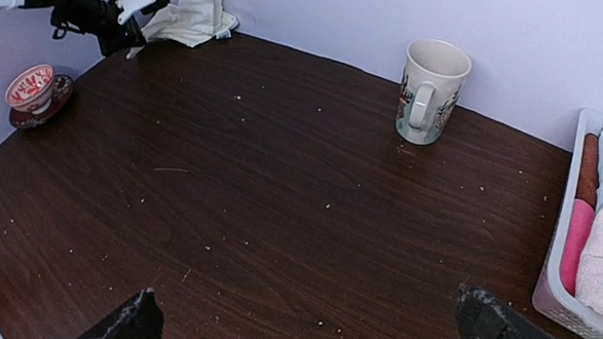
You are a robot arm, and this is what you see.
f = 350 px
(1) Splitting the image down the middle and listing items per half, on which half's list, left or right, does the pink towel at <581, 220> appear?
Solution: Right.
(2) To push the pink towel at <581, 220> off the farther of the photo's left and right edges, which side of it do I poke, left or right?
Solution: Right.
